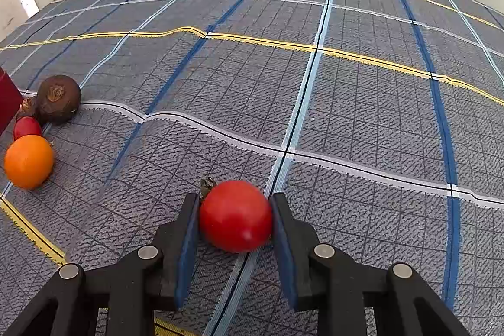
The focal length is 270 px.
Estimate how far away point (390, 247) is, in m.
0.10
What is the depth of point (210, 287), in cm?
10.5
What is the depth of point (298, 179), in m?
0.14
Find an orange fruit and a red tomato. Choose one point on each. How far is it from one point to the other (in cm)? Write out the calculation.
Orange fruit: at (30, 156), depth ≈ 14.0 cm
Red tomato: at (234, 211), depth ≈ 10.0 cm
Gap across the image ≈ 13.7 cm
Depth gap = 14.0 - 10.0 = 4.0 cm
Distance = √(gap across the image² + depth gap²) = √(13.7² + 4.0²) = 14.3 cm
